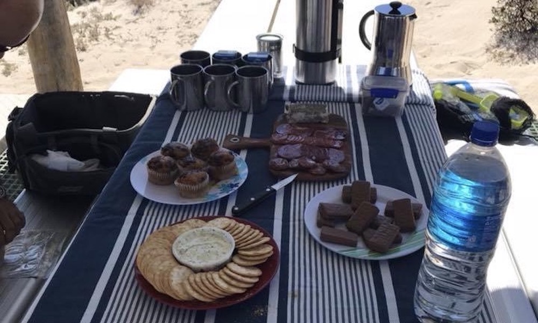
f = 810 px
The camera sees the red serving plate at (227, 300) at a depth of 140.7 centimeters.
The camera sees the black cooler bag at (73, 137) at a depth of 225.3 centimeters.
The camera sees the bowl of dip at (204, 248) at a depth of 147.9 centimeters.
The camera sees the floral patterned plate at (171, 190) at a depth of 172.5 centimeters.
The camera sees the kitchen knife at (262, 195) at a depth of 169.4 centimeters.
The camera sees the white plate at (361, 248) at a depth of 153.1 centimeters.
